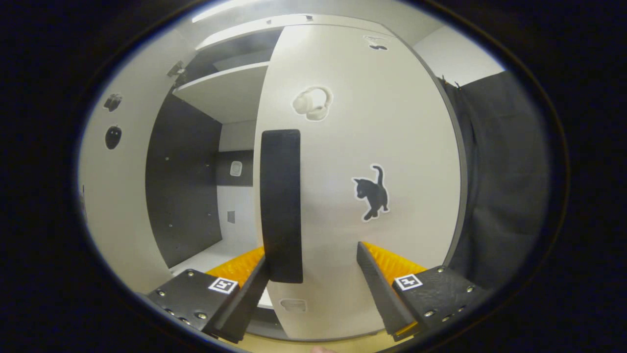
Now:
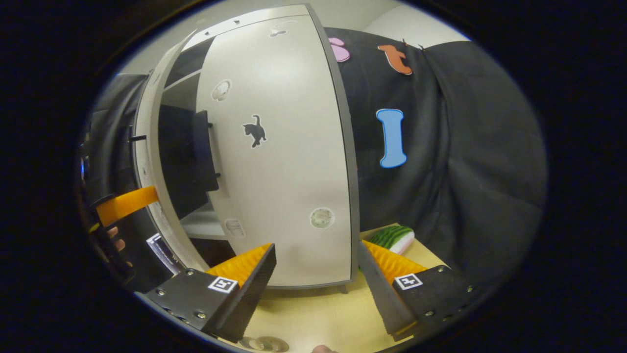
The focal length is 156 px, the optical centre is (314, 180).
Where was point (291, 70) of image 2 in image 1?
[418, 109]
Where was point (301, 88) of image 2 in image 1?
[432, 140]
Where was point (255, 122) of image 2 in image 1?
[378, 179]
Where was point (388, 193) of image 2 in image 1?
hidden
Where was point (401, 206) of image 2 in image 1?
hidden
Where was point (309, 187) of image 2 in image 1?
hidden
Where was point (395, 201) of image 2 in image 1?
hidden
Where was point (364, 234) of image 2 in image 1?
hidden
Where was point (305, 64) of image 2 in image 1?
[430, 106]
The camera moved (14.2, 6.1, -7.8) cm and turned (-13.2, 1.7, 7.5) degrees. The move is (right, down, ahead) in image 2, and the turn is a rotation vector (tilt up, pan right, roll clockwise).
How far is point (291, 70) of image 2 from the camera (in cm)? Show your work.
Same point in image 1: (418, 109)
Lens distortion: too large to triangulate
Depth: about 19.0 cm
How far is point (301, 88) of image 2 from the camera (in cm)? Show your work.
Same point in image 1: (432, 140)
Lens distortion: too large to triangulate
Depth: about 20.1 cm
